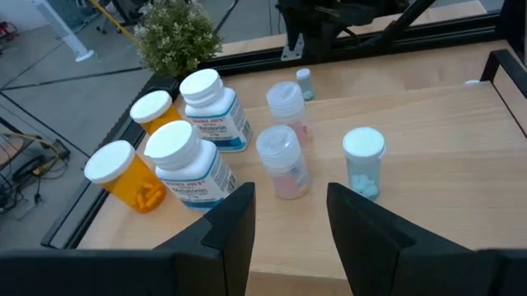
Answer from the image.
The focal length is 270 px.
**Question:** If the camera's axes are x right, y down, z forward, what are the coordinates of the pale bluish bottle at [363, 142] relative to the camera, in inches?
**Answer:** (2.5, -0.2, 6.8)

